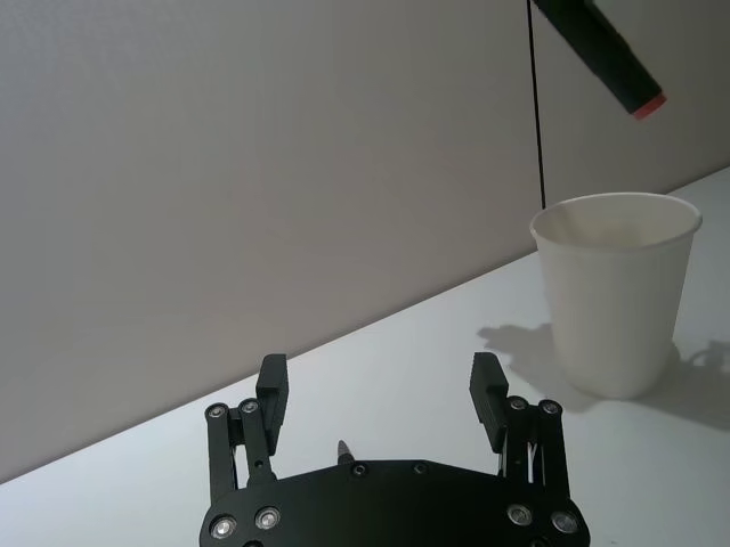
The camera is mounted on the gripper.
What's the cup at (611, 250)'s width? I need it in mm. 76 millimeters
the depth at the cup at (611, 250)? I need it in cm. 23.2 centimeters
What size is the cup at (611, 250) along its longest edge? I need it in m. 0.132 meters
